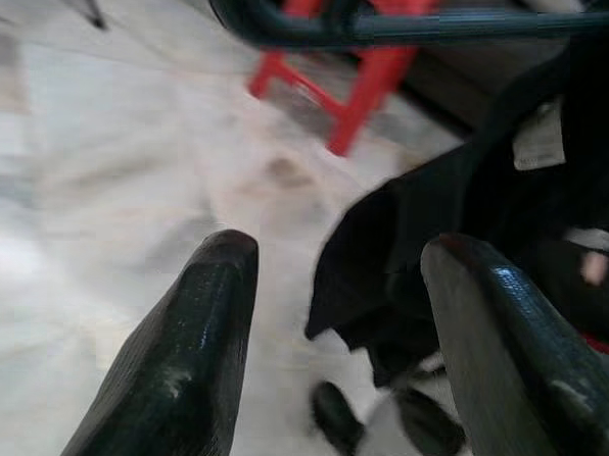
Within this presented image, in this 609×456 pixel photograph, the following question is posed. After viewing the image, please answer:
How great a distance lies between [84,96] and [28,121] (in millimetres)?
120

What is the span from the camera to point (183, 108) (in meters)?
0.940

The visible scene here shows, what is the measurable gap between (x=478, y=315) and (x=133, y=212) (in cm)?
81.9

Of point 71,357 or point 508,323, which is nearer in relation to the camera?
point 508,323

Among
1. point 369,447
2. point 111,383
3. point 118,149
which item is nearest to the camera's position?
point 111,383

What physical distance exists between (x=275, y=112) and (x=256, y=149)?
0.138 metres

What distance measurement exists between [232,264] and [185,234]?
0.774 meters

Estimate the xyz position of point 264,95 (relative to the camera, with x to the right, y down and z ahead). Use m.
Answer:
(-0.105, -0.341, 1.054)

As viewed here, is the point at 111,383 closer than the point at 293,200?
Yes

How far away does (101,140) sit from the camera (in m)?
0.848

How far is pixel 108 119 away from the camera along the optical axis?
34.26 inches

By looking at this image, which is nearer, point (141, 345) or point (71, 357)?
point (141, 345)

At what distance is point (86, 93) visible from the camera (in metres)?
0.880

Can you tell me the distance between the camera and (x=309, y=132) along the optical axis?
41.74 inches

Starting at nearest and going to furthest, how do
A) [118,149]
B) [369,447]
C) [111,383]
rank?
[111,383] → [369,447] → [118,149]

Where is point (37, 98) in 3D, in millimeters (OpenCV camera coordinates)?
(-549, -267, 844)

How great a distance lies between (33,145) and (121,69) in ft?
0.853

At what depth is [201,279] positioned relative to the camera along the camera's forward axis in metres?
0.070

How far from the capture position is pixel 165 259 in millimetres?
783

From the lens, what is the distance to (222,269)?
0.241ft

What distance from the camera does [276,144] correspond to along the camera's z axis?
0.997m

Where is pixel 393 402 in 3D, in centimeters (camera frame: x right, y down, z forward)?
(9.8, 19.3, 45.1)

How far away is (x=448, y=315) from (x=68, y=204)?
2.754ft
